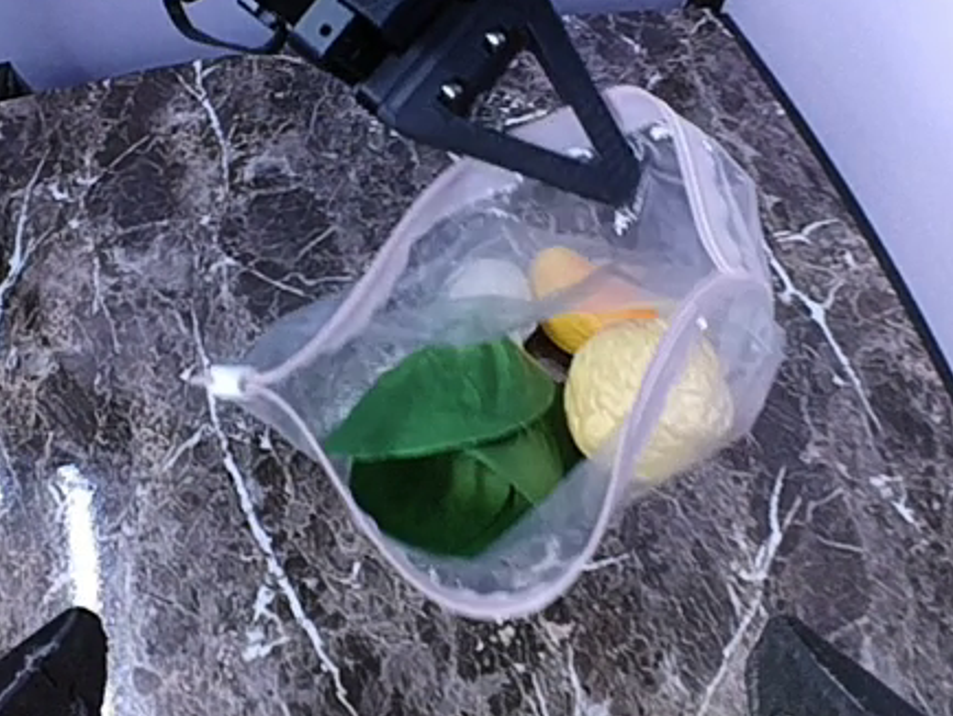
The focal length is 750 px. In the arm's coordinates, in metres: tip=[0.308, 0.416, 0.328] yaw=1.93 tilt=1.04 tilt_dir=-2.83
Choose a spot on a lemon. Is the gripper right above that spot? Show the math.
Lemon: pixel (558, 266)
Where the gripper would land: (394, 714)
Offset right in the picture ~ 0.052 m
Offset up in the picture ~ 0.142 m
Picture right, in the arm's axes = (cos(yaw), sin(yaw)) = (cos(1.93), sin(1.93)) = (-0.352, 0.936)
Picture up, in the arm's axes = (-sin(yaw), cos(yaw)) = (-0.936, -0.352)
Move = offset right * picture right + offset up * picture up = 0.052 * (-0.352, 0.936) + 0.142 * (-0.936, -0.352) = (-0.151, -0.001) m
New position = tip + move = (0.308, 0.416) + (-0.151, -0.001) = (0.157, 0.415) m
Length of the move = sqrt((-0.151)**2 + (-0.001)**2) = 0.151 m
Lined up (within 0.02 m)? 0.151 >= 0.02, so no
